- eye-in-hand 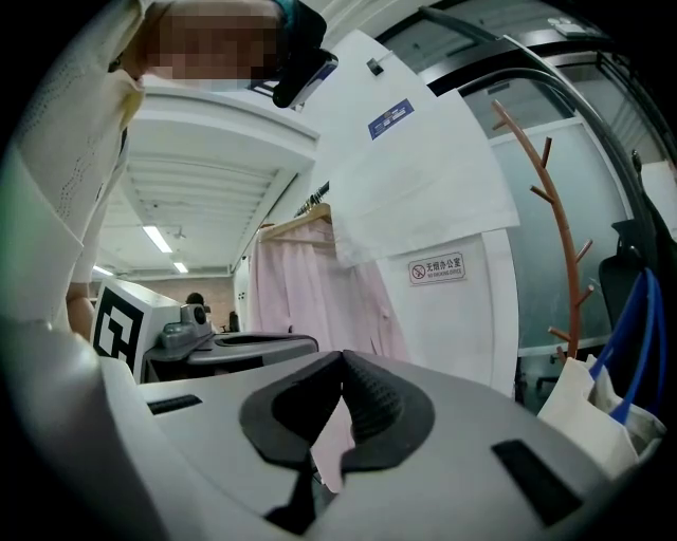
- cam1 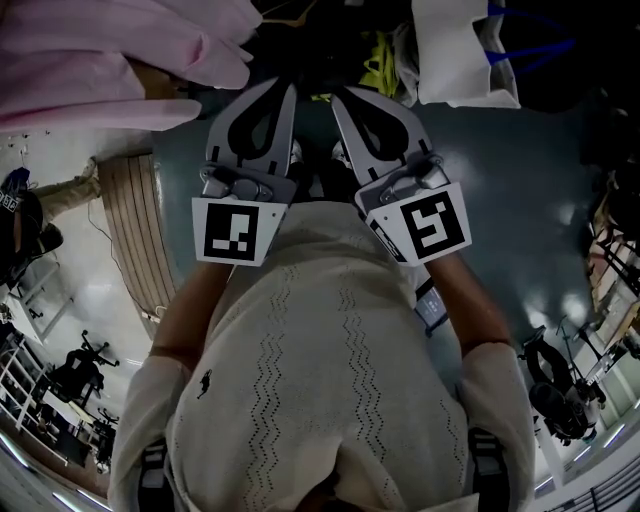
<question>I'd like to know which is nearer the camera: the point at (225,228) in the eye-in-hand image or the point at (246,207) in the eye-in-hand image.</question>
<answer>point at (246,207) in the eye-in-hand image</answer>
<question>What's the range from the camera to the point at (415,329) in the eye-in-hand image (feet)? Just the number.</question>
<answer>2.3</answer>
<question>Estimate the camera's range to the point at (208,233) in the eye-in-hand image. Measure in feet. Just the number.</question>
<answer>8.6</answer>
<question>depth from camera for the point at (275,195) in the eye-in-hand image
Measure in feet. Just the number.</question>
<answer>6.0</answer>
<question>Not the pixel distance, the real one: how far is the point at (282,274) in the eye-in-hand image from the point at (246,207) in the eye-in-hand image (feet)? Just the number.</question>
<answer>8.3</answer>
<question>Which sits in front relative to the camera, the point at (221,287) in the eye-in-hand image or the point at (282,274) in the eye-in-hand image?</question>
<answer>point at (282,274) in the eye-in-hand image</answer>
